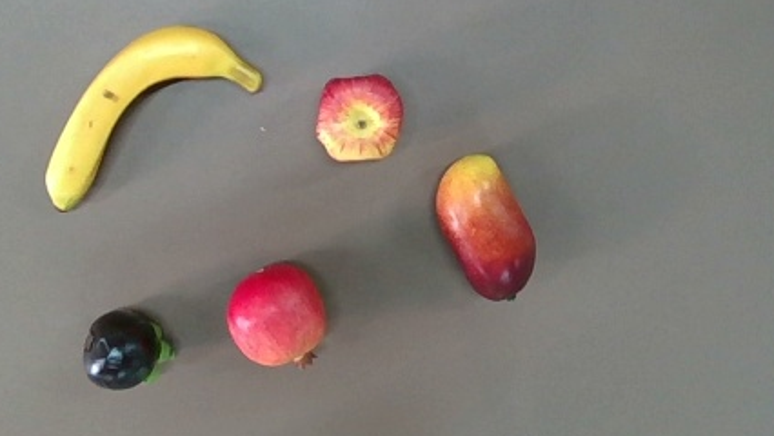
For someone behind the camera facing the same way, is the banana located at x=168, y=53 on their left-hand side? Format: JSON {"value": "yes"}
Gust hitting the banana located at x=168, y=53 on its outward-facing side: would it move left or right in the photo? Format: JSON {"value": "right"}
